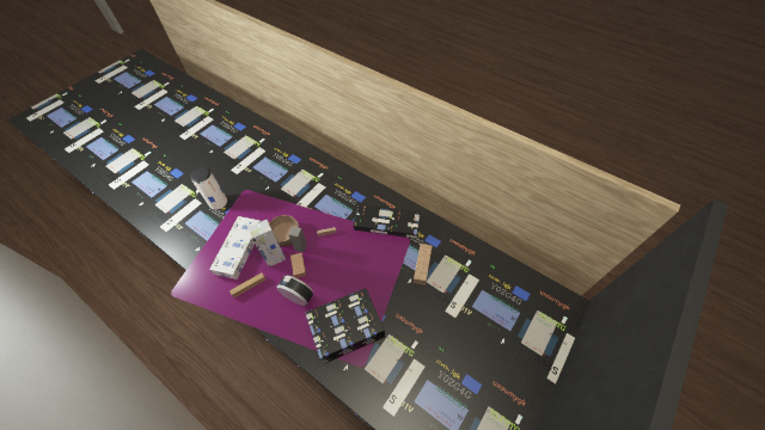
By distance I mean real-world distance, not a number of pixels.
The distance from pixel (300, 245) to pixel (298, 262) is 4.4 centimetres.
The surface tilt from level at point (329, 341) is 0 deg.
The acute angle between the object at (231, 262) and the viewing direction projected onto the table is 13 deg.
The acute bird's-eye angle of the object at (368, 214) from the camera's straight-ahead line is 80 deg.
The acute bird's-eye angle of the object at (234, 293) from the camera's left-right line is 35 deg.
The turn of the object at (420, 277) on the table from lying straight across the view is 77 deg.
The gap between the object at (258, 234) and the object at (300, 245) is 3.2 centimetres.
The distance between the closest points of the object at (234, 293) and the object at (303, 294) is 6.3 centimetres.
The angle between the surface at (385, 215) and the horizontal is 0 deg.
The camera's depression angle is 56 deg.
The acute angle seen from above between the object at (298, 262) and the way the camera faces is 15 deg.
